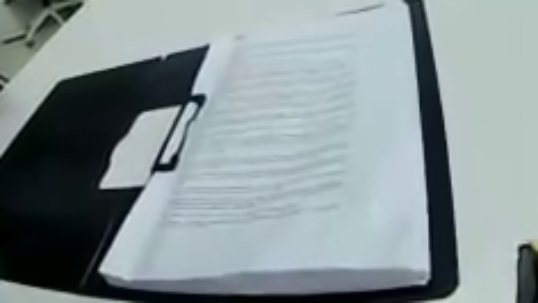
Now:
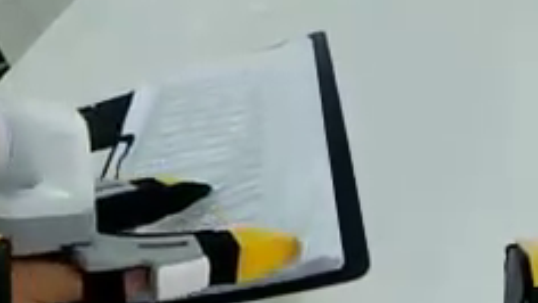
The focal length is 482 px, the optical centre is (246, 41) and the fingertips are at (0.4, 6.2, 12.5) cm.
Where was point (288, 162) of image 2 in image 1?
[375, 144]
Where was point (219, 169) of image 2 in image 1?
[297, 145]
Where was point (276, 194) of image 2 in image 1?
[360, 183]
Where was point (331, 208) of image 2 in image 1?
[422, 207]
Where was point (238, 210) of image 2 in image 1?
[314, 197]
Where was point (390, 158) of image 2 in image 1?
[489, 152]
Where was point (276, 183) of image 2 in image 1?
[360, 168]
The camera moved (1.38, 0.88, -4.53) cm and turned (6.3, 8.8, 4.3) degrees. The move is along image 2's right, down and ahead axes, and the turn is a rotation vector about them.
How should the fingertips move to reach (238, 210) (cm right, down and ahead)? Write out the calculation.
In image 1: (314, 197)
Lens distortion: small
Corrected for the turn = (314, 197) rotated by (-6.3, -8.8, -4.3) degrees = (255, 253)
Disparity in y = 253 - 210 = 43 px
Pixels from centre = 253 - 41 = 212 px
Depth = (focal length · move down - pixels from centre · move ahead) / disparity = (482 · 0.88 - 212 · (-4.53)) / 43 = (424.16 - (-960.36)) / 43 = 1384.52 / 43 = 32.2 cm
Right of the camera ≈ -0.6 cm
Down from the camera ≈ 11.8 cm
From the fingertips = (right, down, depth) - fingertips = (-0.6, 11.8, 32.2) - (0.4, 6.2, 12.5) = (-1.0, 5.6, 19.7) cm
Is that point where the fingertips would close? no
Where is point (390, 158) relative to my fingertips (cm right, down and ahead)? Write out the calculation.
In image 1: (489, 152)
Lens distortion: too large to triangulate
Estimated depth ≈ 33.1 cm
Right of the camera ≈ 10.4 cm
Down from the camera ≈ 8.5 cm
From the fingertips = (right, down, depth) - fingertips = (10.4, 8.5, 33.1) - (0.4, 6.2, 12.5) = (10.0, 2.3, 20.6) cm
Is that point where the fingertips would close? no
